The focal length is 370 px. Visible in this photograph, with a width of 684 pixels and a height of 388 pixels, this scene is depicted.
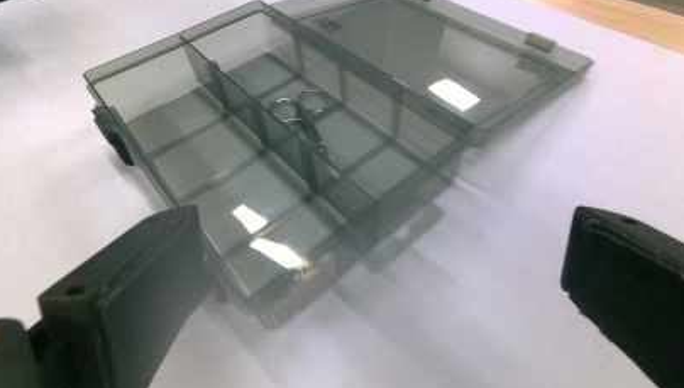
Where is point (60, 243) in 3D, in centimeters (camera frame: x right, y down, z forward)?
(-15.3, 2.7, 20.1)

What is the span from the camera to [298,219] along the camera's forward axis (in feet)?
0.65

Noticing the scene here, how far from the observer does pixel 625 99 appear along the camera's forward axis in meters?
0.23

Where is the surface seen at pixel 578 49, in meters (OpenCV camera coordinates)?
(0.177, -0.108, 0.270)

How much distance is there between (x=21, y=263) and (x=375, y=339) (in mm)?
188

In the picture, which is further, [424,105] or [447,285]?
[424,105]

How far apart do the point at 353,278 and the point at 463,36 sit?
21.7cm

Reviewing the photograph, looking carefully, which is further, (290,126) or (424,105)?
(290,126)

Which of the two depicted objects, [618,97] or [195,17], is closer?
[618,97]

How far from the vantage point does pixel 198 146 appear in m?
0.24

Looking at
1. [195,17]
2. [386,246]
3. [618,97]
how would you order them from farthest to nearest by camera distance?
[195,17] > [618,97] > [386,246]

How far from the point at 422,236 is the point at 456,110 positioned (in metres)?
0.10

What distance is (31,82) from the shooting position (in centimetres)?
29.9

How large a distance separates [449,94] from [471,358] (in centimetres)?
16.8

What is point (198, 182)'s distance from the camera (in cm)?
21.9

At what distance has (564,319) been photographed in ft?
0.51

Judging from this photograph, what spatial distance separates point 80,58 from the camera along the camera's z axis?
31.7cm

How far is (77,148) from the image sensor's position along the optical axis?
246mm

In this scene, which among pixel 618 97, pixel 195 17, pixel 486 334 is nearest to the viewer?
pixel 486 334

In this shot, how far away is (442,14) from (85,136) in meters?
0.29

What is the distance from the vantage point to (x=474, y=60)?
0.27 metres

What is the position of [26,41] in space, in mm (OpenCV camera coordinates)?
(-291, -141, 342)

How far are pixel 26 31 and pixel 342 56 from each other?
0.33m
